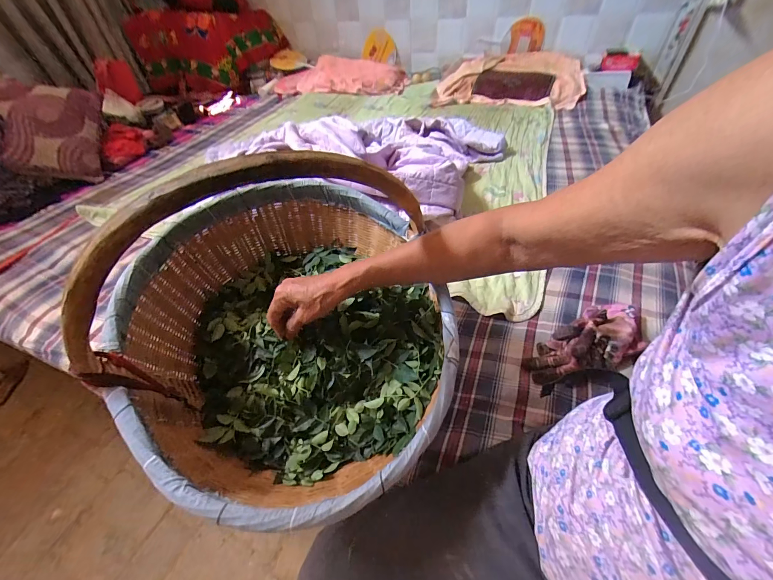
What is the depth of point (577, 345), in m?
0.537
